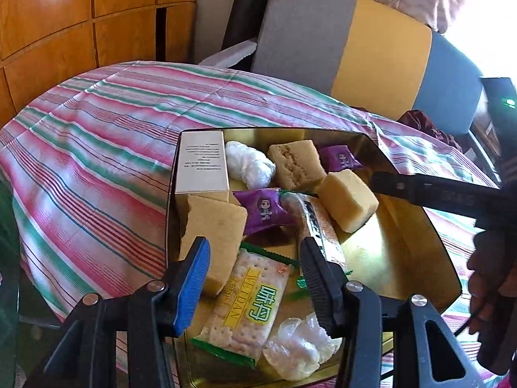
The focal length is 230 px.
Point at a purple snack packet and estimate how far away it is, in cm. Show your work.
Location: (262, 203)
Endpoints: (259, 189), (268, 227)
Apparent span = sqrt((268 - 259)**2 + (227 - 189)**2) = 39 px
Actual span ~ 4.2 cm
Depth = focal length * actual span / apparent span = 230 * 4.2 / 39 = 24.8 cm
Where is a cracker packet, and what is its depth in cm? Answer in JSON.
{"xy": [237, 328], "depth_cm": 15.3}
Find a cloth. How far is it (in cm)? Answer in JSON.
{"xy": [84, 160], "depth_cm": 28.2}
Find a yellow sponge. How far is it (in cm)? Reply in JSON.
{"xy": [347, 199], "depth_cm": 22.8}
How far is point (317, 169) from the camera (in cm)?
27.6
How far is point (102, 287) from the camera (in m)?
0.171
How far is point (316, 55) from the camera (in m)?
0.863
